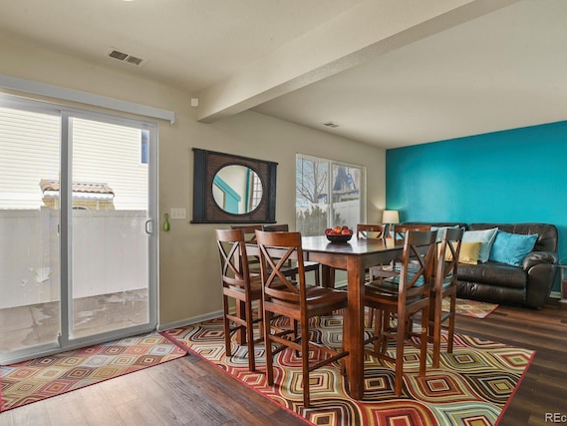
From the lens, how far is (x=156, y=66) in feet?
9.27

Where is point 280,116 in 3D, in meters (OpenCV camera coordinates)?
(-0.04, -1.23, 4.17)

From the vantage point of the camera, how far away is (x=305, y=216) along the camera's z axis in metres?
4.67

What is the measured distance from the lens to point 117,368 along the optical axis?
2.37 m

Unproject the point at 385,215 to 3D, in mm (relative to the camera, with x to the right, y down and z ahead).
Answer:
(1838, 53, 5880)

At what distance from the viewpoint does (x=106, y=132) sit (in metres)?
2.91

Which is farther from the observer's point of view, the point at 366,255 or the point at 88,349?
the point at 88,349

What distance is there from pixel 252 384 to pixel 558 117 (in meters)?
4.86

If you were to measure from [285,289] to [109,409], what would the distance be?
1263 mm

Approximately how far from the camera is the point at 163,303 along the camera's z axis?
3166 millimetres

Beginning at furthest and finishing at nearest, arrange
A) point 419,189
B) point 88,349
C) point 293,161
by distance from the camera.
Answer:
point 419,189 → point 293,161 → point 88,349

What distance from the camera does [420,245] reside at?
2.09m

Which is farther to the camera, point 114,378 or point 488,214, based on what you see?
point 488,214

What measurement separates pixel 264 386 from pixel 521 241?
392cm

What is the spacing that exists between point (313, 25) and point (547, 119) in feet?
12.6

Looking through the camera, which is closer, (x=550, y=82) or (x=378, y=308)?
(x=378, y=308)

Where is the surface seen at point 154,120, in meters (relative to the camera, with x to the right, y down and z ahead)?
(-1.22, -0.88, 3.14)

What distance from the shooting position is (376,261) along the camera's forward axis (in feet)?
6.73

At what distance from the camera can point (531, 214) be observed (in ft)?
15.1

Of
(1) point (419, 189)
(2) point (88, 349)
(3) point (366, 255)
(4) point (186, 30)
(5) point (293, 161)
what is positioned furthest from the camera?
(1) point (419, 189)

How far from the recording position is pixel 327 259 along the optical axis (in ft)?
6.77

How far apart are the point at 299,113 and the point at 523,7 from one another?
2.43 metres

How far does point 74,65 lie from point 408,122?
379 cm
